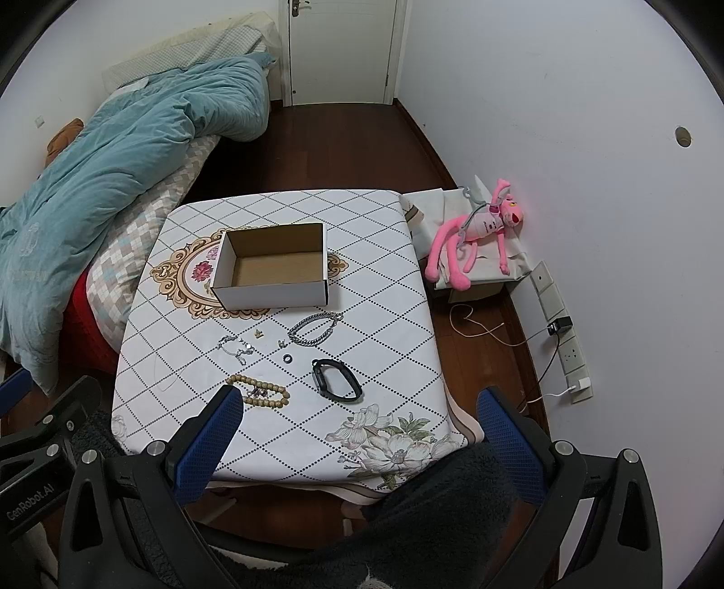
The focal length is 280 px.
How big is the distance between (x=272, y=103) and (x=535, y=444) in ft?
8.568

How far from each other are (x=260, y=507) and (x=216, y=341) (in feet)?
1.831

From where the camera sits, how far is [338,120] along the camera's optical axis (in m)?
1.722

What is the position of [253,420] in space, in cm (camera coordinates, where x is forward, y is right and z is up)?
(35.5, -15.1, -16.0)

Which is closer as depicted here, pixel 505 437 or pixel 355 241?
pixel 505 437

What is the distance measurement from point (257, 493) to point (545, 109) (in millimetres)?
1411

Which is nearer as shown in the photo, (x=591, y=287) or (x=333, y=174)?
(x=591, y=287)

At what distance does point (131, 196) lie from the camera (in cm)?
47.2

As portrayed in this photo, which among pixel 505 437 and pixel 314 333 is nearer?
pixel 505 437

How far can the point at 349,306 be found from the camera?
1.502 feet

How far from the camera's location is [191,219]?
0.541 meters

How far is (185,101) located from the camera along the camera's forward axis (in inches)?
22.23

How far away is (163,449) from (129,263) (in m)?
0.621

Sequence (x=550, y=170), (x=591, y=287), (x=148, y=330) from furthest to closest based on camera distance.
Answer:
(x=550, y=170) → (x=591, y=287) → (x=148, y=330)

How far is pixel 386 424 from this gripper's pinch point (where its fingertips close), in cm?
27.4

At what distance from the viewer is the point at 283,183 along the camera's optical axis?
1294mm

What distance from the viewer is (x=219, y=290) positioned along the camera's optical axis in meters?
0.385

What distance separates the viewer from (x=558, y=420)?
656 millimetres

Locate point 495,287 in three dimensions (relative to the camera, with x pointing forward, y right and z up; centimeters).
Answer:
(90.6, 48.1, 7.1)

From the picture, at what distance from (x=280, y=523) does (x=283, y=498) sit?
0.084 metres

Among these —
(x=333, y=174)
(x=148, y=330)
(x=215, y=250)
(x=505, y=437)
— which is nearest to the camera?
(x=505, y=437)

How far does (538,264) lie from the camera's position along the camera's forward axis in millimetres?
750

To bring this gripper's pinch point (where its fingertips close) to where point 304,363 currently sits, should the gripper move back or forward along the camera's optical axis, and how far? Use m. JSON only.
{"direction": "forward", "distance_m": 0.276}

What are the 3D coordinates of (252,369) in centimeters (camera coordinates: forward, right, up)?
(39.3, -16.2, -9.3)

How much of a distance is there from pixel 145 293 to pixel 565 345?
1056 mm

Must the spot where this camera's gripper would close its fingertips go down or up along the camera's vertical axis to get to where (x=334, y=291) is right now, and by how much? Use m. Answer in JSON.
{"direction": "up", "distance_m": 0.065}

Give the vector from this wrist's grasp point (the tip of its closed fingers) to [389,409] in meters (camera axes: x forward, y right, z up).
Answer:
(0.251, 0.042, -0.108)
